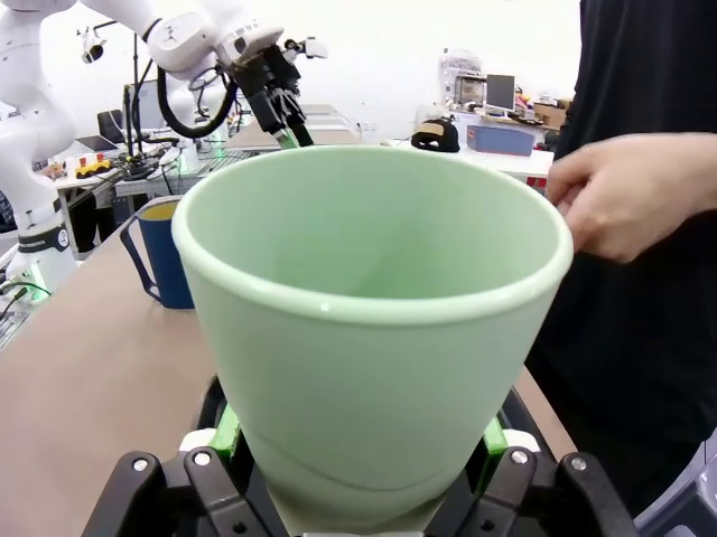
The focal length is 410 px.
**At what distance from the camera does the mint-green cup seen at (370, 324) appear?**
0.05m

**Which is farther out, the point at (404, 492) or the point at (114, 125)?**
the point at (114, 125)

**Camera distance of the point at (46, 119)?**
0.59m

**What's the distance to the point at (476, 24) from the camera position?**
4.22m

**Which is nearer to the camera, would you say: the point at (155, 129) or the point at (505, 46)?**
the point at (155, 129)

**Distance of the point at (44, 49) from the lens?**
2.87m

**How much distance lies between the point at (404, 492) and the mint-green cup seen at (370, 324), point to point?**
0.06m

